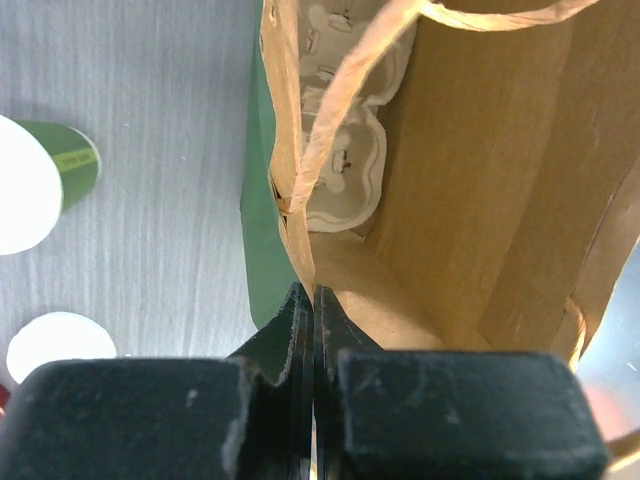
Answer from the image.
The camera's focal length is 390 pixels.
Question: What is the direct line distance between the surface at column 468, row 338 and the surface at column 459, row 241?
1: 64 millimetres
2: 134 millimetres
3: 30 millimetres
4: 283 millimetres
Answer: 1

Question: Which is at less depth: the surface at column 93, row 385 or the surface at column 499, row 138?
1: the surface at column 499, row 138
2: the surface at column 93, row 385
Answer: 2

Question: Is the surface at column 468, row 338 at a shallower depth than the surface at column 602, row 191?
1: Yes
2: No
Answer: 2

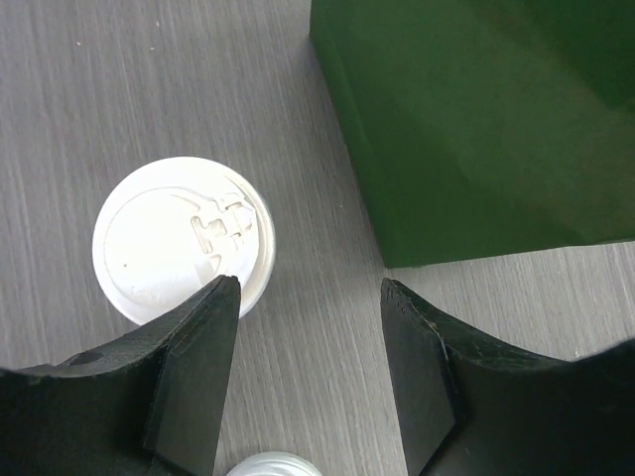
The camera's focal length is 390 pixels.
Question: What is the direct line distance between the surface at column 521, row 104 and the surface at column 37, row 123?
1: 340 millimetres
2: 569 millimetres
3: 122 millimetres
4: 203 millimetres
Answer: 1

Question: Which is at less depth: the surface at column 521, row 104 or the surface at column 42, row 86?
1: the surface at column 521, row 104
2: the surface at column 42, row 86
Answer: 1

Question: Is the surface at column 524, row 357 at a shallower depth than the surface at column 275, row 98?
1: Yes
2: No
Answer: 1

